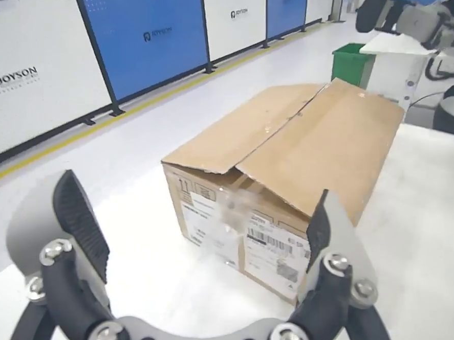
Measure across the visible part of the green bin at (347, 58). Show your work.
True span ≈ 29.6 cm
Edge pixels: (333, 57), (371, 69)
Apparent span = √((371 − 333)² + (69 − 57)²) = 40 px
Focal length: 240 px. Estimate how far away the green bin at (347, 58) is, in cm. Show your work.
Distance from the camera = focal length × true span / apparent span = 240 × 29.6 / 40 = 177.6 cm
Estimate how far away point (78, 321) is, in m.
0.07
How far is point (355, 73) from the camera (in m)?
1.76
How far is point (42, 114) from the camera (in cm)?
204.2
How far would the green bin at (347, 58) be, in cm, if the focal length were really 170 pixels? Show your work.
Distance from the camera = focal length × true span / apparent span = 170 × 29.6 / 40 = 125.8 cm
